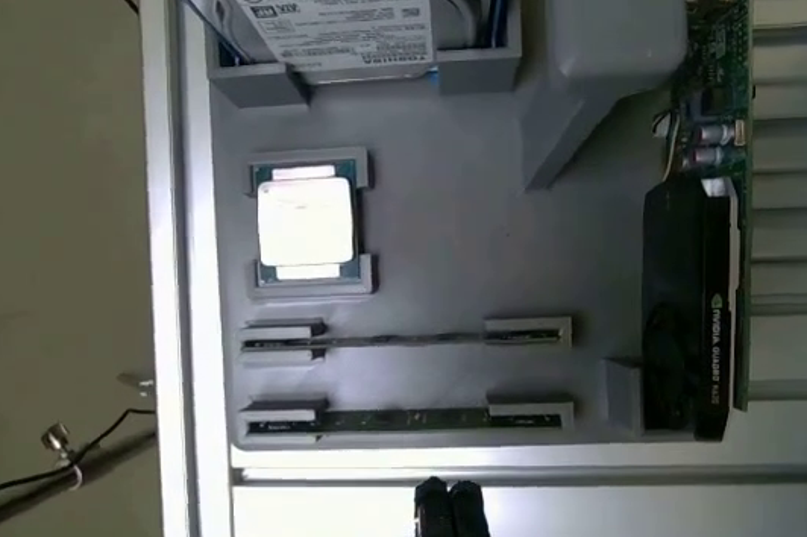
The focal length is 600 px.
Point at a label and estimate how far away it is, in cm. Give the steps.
Pixel: (328, 18)
Opposite edges: (252, 21), (430, 21)
Size in pixels = 430 - 252 = 178 px
True size ≈ 6.1 cm
Depth = focal length * true size / size in pixels = 600 * 6.1 / 178 = 20.6 cm
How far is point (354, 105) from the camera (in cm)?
27.1
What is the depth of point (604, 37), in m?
0.130
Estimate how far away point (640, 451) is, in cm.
27.9
